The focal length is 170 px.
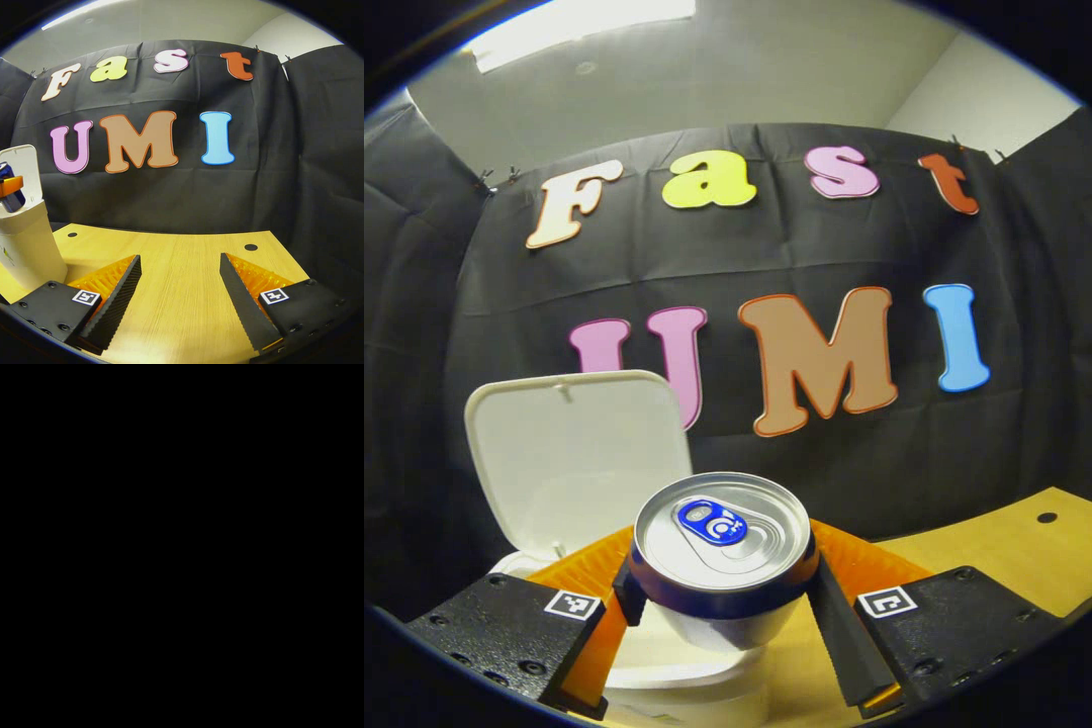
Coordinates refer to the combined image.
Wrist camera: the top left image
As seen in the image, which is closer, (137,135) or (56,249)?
(56,249)

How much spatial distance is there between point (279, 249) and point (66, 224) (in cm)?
110.0

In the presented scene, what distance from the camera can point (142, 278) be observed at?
40.9 cm

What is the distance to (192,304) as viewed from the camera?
0.995 feet

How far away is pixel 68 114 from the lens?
2.254ft

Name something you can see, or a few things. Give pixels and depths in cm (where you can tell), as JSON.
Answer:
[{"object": "blue can", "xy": [16, 201]}, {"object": "wooden table", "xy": [181, 263], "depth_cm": 49.6}, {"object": "raised lid", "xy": [21, 169]}]

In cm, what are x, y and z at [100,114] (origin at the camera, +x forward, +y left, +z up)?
(70.9, 40.3, 39.9)

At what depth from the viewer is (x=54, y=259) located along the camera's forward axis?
0.310 meters

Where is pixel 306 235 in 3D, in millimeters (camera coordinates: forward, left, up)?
(653, -658, -293)

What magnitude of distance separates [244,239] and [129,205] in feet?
1.825

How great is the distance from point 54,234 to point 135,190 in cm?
53.3

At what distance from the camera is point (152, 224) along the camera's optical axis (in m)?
0.772

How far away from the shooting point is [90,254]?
0.519 meters

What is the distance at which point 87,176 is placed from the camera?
748mm

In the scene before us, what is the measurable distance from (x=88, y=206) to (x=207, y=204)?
613mm

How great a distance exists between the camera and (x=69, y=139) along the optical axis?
2.328 ft

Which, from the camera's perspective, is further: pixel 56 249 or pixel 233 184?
pixel 233 184
